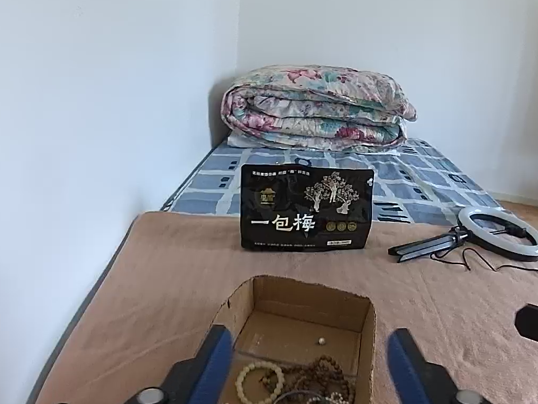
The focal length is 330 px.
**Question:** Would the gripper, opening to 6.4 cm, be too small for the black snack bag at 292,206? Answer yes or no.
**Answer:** yes

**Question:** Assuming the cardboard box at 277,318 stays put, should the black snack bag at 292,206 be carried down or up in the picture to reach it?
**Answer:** down

